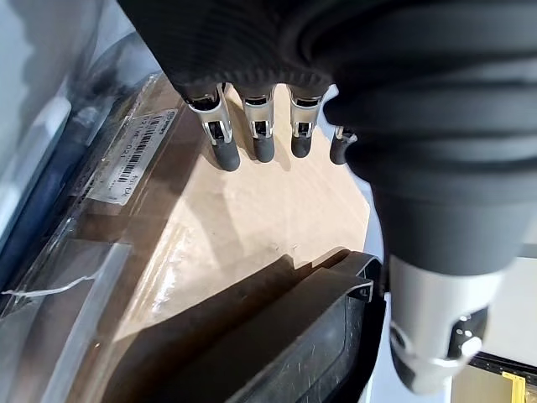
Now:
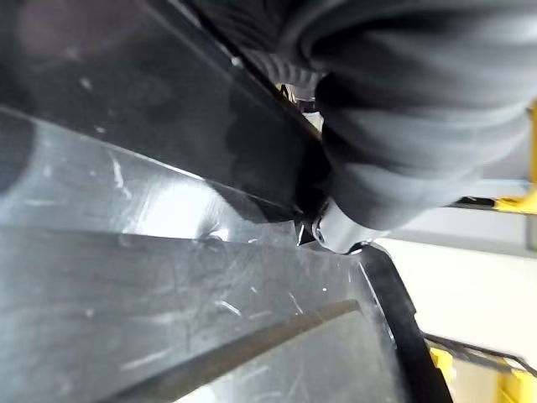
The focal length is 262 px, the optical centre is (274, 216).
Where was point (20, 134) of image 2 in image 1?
out of view
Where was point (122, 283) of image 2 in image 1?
out of view
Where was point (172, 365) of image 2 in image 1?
out of view
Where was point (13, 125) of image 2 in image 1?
out of view
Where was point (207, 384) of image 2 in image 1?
out of view
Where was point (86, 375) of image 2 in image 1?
out of view
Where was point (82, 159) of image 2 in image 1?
out of view
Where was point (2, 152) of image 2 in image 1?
out of view
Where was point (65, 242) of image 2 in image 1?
out of view
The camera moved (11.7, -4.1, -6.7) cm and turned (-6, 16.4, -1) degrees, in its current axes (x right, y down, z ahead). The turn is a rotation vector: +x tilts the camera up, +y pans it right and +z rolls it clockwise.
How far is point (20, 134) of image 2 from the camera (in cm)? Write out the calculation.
In image 1: out of view, so can't triangulate
Estimated depth ~ 10.2 cm
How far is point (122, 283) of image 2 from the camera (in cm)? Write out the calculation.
In image 1: out of view, so can't triangulate
Estimated depth ~ 12.4 cm
